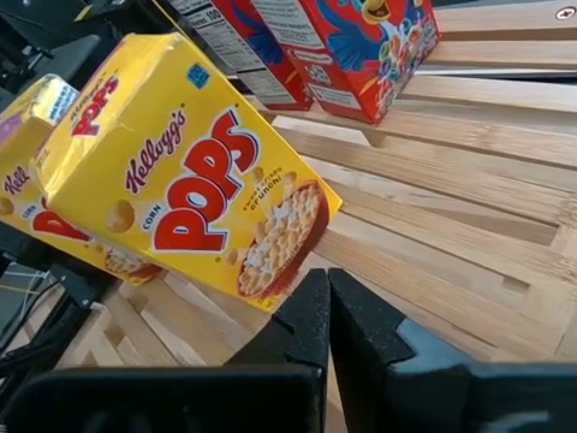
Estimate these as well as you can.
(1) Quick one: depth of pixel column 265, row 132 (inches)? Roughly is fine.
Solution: 6 inches.
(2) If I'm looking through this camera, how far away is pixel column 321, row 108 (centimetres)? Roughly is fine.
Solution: 25 centimetres.
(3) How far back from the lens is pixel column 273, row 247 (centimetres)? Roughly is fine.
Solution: 18 centimetres.
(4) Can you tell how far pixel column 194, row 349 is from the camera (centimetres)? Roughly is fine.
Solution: 21 centimetres.
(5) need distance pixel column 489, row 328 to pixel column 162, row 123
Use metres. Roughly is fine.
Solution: 0.14 metres.
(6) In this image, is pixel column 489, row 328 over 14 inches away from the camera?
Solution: No.
